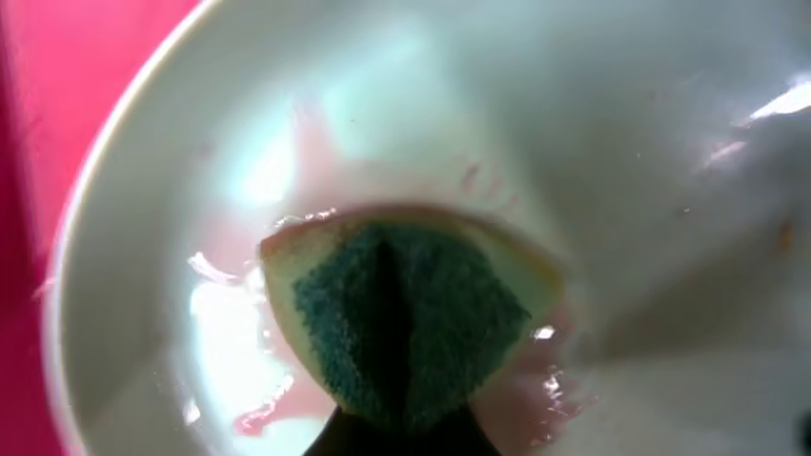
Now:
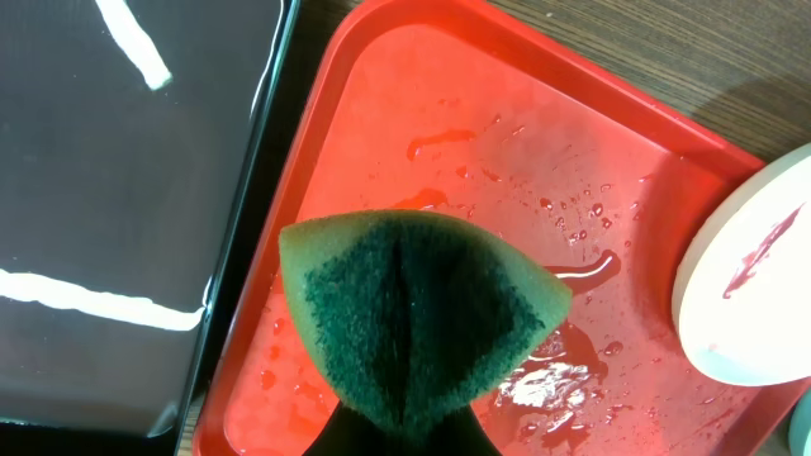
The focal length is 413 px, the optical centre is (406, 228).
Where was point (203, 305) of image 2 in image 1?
out of view
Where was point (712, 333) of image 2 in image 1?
out of view
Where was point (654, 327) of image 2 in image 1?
out of view
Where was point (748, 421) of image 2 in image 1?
out of view
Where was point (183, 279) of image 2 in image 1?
out of view
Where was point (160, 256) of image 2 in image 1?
out of view
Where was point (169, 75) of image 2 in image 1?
out of view
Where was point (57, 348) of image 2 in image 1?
out of view
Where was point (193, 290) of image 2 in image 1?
out of view
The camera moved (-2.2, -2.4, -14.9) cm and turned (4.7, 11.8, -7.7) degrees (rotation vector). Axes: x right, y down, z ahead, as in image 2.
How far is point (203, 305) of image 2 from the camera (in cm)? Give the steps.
In image 1: out of view, so can't triangulate
Estimated depth ≈ 21.0 cm
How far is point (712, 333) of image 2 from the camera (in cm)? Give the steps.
In image 1: out of view, so can't triangulate
Estimated depth ≈ 27.3 cm
